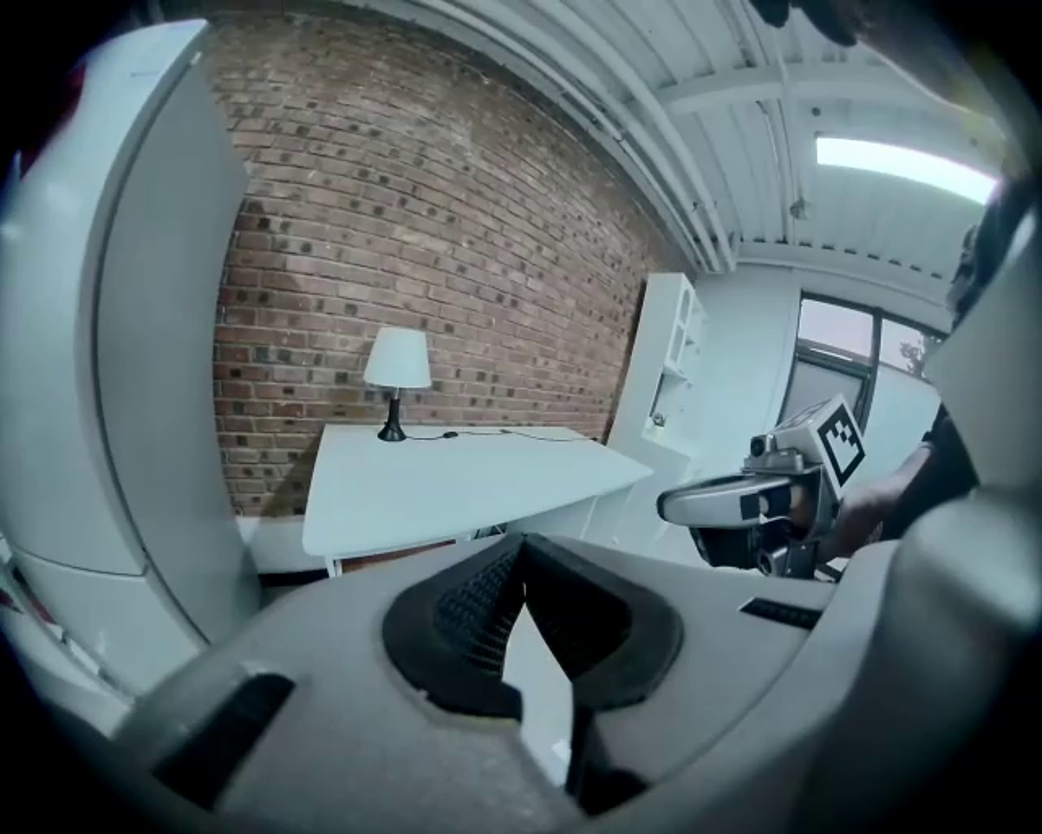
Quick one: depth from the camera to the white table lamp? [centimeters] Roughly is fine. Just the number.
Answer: 68
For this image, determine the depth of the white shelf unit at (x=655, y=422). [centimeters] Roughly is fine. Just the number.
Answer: 182
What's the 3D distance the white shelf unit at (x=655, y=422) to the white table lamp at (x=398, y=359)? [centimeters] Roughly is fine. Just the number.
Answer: 185
